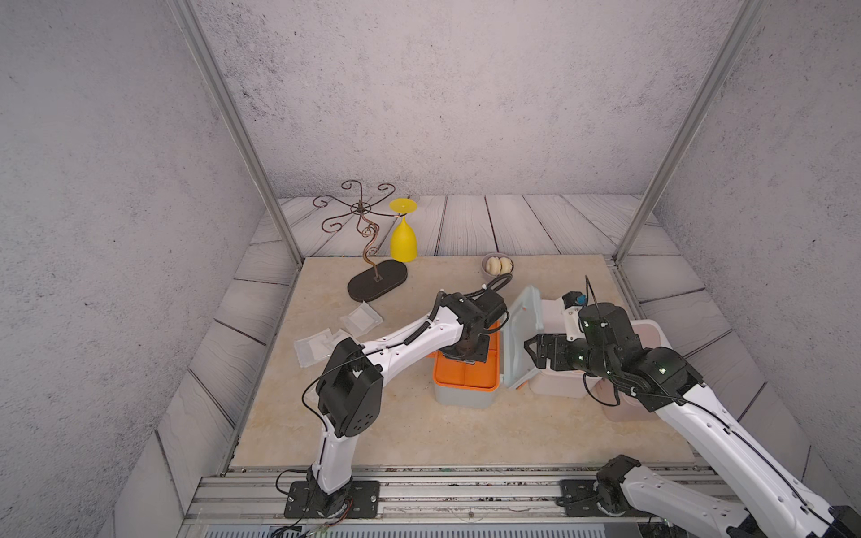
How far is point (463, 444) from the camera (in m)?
0.829
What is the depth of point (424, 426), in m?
0.856
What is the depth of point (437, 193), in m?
1.081
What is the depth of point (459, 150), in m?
0.970
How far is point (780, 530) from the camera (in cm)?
38.4
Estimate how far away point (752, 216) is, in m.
0.735
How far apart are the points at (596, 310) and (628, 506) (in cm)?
39.8
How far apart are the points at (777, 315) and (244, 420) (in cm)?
126.6
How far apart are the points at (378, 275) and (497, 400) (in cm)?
55.3
